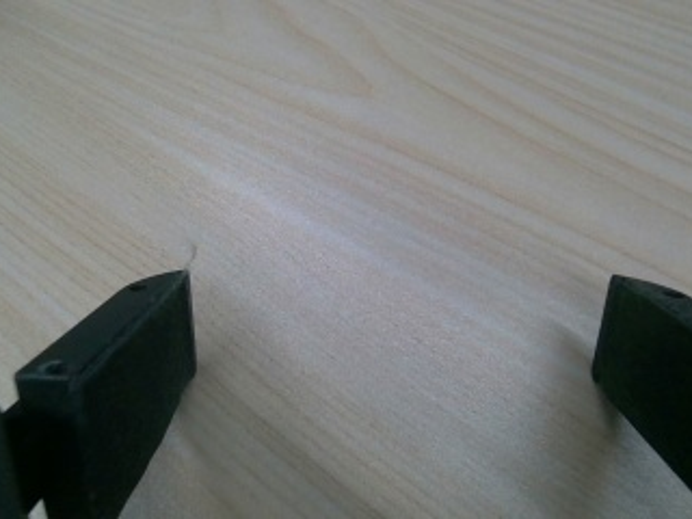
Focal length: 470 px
The estimated depth of pixel (9, 57) from the camera is 150 mm.
From the viewpoint of this photo, pixel (267, 364) is 102 mm away.
The distance from pixel (267, 364) to pixel (9, 57) is 134 mm.
Looking through the camera, pixel (628, 305) is about 79 mm away.
Pixel (126, 126) has a depth from the camera of 135 mm.
